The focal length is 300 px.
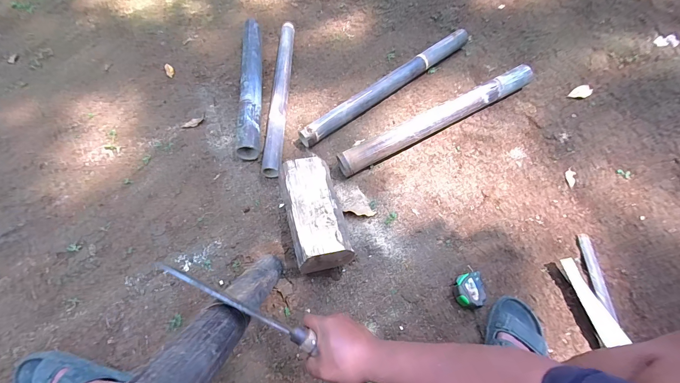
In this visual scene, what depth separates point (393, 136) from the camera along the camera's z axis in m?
0.88

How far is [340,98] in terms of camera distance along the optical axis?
1051mm

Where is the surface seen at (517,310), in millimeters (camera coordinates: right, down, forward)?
(403, 270, 690)

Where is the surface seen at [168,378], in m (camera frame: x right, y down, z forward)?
(-0.161, 0.176, 0.286)

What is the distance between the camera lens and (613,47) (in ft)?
3.58

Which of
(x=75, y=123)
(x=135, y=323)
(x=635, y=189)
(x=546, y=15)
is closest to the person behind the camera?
(x=135, y=323)

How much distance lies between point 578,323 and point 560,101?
689 mm

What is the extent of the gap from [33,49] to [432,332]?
1736 millimetres

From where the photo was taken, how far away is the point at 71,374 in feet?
1.95

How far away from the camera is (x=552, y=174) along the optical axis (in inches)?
34.87

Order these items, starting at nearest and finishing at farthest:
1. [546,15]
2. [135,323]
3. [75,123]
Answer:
[135,323] → [75,123] → [546,15]

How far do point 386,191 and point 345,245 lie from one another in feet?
0.88

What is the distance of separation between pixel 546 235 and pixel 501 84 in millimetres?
477

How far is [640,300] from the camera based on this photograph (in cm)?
72.5

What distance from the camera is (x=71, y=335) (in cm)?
71.0

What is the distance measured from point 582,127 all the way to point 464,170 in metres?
0.42

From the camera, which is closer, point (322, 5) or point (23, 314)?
point (23, 314)

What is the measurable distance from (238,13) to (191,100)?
49.1cm

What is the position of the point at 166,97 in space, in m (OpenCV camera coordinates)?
(-0.604, -0.328, 1.061)

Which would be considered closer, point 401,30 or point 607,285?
point 607,285

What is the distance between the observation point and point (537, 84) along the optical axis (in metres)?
1.02

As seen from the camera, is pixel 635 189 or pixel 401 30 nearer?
pixel 635 189

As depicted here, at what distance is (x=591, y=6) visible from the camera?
1.18 meters
